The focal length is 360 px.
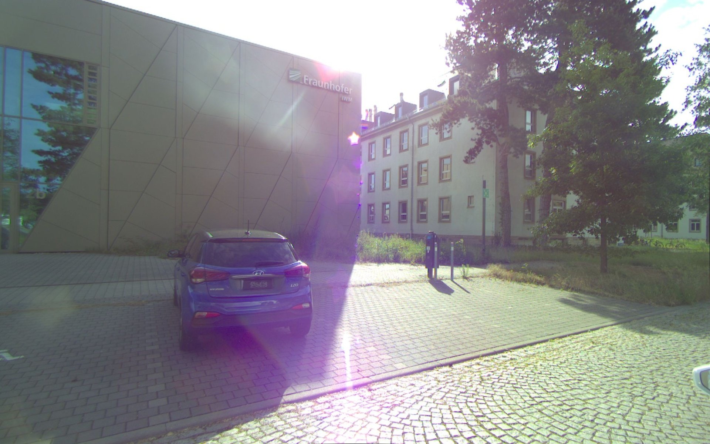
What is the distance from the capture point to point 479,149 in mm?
28498

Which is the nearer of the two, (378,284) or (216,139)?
(378,284)

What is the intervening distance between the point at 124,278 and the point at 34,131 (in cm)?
3238

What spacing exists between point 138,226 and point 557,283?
52.5ft

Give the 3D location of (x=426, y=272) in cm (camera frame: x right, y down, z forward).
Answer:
(211, 140, 1116)

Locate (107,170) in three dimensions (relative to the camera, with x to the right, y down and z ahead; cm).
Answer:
(-1033, -216, 1505)

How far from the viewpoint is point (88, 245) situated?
14614 mm

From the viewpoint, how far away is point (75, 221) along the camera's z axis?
47.5ft

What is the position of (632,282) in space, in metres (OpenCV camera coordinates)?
(7.01, 1.42, 9.29)

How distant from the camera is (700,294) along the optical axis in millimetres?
9012

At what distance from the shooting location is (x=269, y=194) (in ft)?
60.8

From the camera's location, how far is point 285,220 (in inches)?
748

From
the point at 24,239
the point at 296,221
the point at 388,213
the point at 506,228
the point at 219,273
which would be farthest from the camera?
the point at 388,213

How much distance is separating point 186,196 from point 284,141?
551 cm

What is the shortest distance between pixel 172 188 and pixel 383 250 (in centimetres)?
976

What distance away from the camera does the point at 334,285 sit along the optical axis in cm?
913

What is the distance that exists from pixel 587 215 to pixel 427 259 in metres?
5.03

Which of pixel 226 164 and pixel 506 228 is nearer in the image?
pixel 226 164

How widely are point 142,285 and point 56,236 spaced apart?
9221 millimetres

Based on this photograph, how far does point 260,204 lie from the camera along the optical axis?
60.0 ft

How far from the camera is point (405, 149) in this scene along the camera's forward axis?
119 feet

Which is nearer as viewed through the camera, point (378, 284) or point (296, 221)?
point (378, 284)

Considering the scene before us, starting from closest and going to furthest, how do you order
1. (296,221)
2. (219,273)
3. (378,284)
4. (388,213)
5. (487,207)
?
(219,273)
(378,284)
(296,221)
(487,207)
(388,213)
